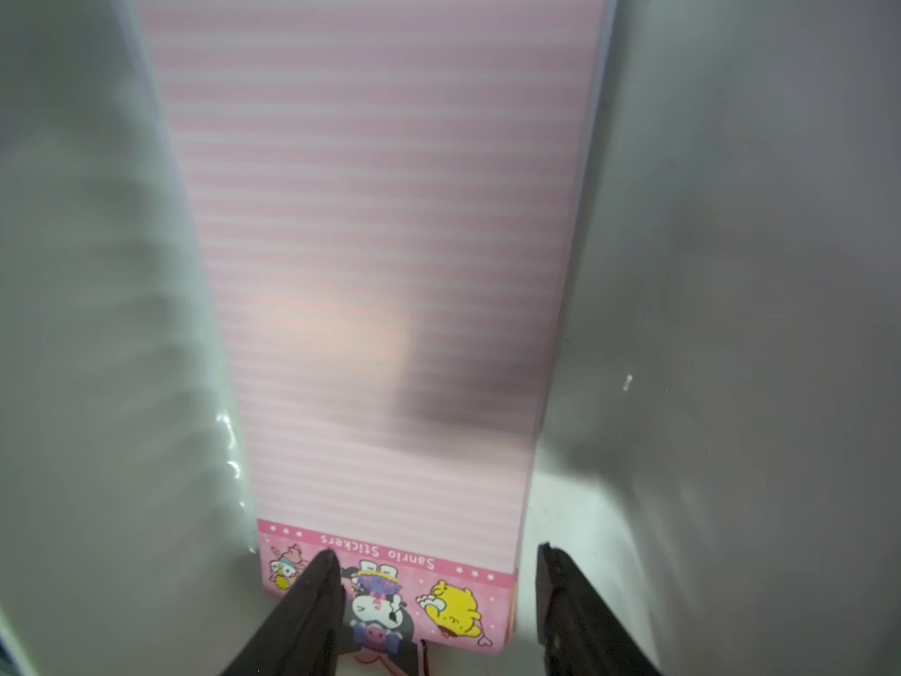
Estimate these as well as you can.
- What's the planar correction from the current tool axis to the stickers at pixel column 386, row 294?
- Left by 1.4cm, then up by 5.5cm.
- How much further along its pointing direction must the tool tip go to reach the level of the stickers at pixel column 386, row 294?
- Approximately 3.3cm.
